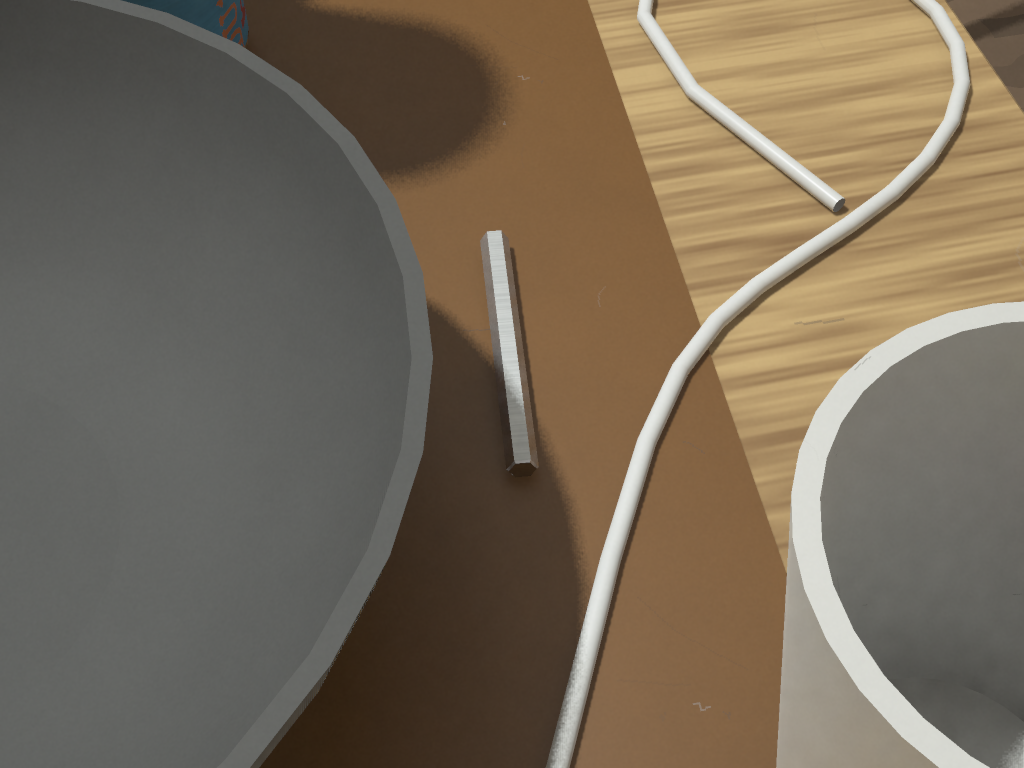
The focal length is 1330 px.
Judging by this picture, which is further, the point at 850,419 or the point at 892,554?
the point at 892,554

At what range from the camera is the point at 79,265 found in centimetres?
25.1

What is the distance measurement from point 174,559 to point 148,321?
0.161 ft

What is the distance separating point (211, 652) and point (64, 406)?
6.4 cm

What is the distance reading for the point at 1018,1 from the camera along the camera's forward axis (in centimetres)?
176.9

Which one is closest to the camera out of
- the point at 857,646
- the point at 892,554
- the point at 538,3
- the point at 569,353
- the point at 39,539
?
the point at 857,646

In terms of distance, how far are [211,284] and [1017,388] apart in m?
0.14

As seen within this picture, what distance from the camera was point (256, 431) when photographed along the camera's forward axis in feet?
0.74

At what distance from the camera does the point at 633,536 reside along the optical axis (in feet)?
0.75

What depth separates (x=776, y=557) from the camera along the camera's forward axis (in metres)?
0.23

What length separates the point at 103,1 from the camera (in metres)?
0.24

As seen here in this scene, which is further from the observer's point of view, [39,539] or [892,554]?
[39,539]

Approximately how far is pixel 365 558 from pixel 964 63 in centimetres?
20.2

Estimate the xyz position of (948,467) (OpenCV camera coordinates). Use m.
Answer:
(0.056, 0.011, 0.172)

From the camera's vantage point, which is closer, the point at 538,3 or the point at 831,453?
the point at 831,453

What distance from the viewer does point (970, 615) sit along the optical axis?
195 millimetres

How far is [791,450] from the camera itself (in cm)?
23.9

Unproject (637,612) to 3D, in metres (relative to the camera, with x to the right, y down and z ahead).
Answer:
(0.021, 0.038, 0.219)

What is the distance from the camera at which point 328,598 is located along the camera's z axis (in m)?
0.18

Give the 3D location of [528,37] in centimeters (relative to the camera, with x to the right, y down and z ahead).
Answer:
(0.4, -8.1, 31.1)

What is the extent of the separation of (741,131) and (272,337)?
117 mm

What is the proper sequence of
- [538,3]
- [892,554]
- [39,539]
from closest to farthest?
[892,554], [39,539], [538,3]

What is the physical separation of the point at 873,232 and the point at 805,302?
0.082 ft
